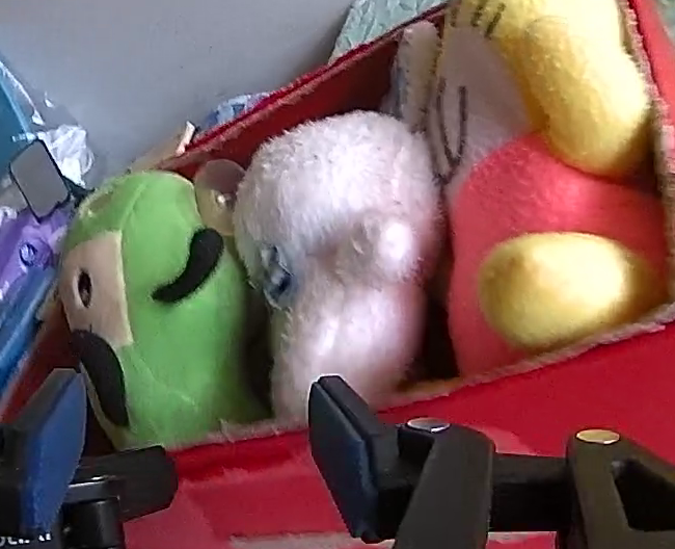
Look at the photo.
straight-line distance the white plush at (342,254) to the spot at pixel (290,471):
63 mm
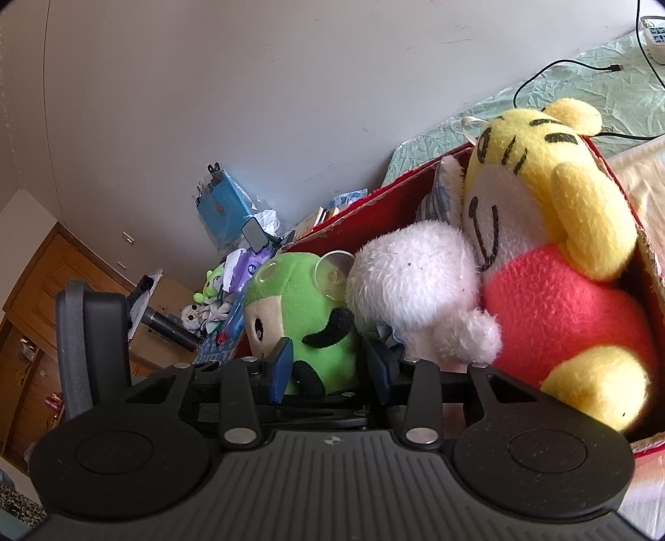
straight-line distance the spot at pixel (313,157) to the spot at pixel (196,140):
355 mm
